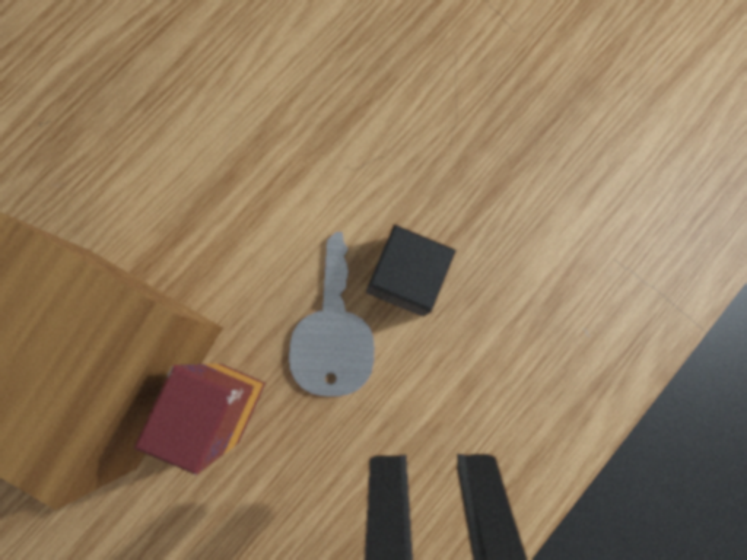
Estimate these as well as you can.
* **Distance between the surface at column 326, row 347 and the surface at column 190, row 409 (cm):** 6 cm
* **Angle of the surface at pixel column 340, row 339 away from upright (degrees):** 90°
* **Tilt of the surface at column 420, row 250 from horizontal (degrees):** 0°
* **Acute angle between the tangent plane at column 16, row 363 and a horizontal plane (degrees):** 0°
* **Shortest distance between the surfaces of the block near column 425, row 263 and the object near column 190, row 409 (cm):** 4 cm
